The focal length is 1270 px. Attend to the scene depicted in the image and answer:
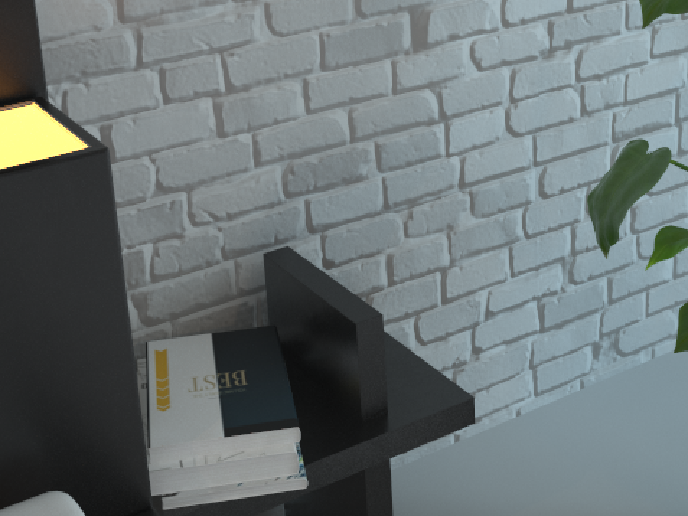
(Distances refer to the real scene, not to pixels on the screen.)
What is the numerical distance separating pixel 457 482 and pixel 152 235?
67cm

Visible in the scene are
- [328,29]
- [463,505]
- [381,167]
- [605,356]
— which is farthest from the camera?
[605,356]

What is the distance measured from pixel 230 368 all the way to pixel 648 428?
823mm

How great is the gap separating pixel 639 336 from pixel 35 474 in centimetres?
125

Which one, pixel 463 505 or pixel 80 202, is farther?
pixel 463 505

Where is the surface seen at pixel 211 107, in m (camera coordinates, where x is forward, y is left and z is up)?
(1.69, 0.18, 0.20)

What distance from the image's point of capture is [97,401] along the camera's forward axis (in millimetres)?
1407

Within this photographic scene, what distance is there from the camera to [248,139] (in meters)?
1.74

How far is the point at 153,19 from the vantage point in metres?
1.60

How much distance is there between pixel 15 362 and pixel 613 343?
125cm

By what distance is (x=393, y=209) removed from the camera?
191 cm

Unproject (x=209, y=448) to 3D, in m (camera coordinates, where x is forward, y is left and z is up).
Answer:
(1.54, 0.16, -0.22)

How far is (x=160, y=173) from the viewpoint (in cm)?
169

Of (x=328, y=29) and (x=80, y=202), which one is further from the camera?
(x=328, y=29)

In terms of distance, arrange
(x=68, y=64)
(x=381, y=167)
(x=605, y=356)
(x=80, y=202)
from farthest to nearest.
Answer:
(x=605, y=356) > (x=381, y=167) > (x=68, y=64) > (x=80, y=202)

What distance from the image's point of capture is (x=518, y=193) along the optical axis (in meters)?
2.04

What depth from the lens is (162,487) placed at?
1534 mm

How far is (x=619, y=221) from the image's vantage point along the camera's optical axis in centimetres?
147

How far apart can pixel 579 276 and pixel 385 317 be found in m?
0.39

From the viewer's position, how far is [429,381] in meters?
1.75

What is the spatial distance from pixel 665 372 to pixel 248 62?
41.0 inches

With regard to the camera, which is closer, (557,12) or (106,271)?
(106,271)

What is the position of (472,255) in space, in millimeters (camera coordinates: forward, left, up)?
(2031, -204, 5)
